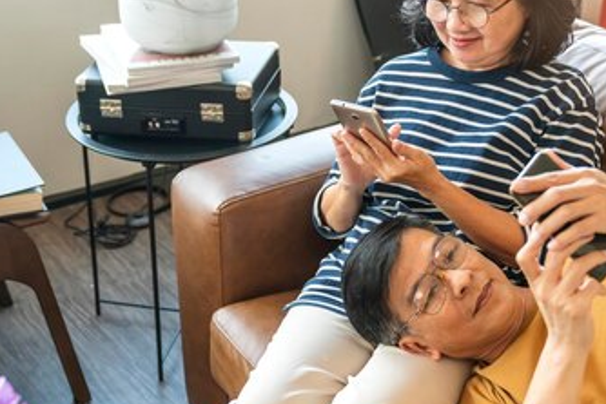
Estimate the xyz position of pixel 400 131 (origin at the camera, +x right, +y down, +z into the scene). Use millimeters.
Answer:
(156, -114, 2033)

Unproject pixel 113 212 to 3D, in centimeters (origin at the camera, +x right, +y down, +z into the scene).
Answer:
(-50, 3, 331)

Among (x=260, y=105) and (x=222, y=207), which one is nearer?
(x=222, y=207)

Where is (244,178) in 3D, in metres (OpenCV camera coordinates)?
(-0.10, -0.04, 2.20)

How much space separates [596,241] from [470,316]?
0.76ft

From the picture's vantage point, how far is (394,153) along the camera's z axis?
1910mm

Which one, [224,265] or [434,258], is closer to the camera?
[434,258]

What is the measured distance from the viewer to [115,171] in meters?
3.41

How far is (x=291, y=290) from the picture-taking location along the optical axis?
2.25 meters

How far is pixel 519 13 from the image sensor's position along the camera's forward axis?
201cm

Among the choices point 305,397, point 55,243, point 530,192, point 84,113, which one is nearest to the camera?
point 530,192

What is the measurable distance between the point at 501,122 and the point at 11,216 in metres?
0.97

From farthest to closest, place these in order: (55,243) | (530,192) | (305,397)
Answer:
(55,243) → (305,397) → (530,192)

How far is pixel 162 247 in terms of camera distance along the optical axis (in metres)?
3.16

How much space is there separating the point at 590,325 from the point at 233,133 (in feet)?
3.47

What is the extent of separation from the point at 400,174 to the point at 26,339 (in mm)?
1217

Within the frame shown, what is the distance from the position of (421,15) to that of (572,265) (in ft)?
2.34

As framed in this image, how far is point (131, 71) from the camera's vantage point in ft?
7.93

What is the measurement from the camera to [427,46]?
7.09ft

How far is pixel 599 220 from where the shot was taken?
1599 mm

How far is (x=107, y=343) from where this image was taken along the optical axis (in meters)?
2.77

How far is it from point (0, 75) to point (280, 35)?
800 millimetres

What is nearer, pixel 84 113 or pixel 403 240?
pixel 403 240
